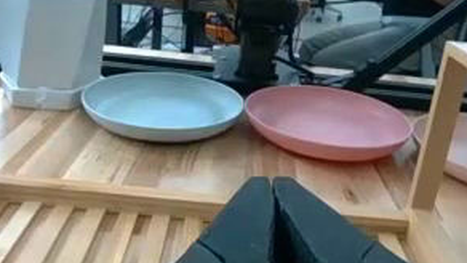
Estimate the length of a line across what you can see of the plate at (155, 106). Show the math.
Real size ≈ 19.2 cm
Opposite edges: (83, 107), (242, 107)
Apparent size = 242 - 83 = 159 px
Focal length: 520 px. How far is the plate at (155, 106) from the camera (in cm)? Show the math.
Distance from the camera = focal length · real size / apparent size = 520 · 19.2 / 159 = 62.8 cm
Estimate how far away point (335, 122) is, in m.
0.677
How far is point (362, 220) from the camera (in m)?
0.434
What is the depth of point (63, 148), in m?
0.548
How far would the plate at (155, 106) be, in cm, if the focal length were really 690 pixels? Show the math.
Distance from the camera = focal length · real size / apparent size = 690 · 19.2 / 159 = 83.3 cm
